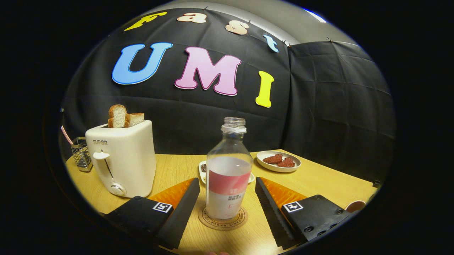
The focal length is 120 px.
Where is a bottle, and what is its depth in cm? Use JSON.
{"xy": [229, 170], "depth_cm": 12.5}
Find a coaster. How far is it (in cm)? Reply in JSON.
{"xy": [222, 219], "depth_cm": 14.3}
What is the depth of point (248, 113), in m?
0.689
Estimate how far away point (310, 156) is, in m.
0.815
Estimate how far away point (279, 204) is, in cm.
7.5
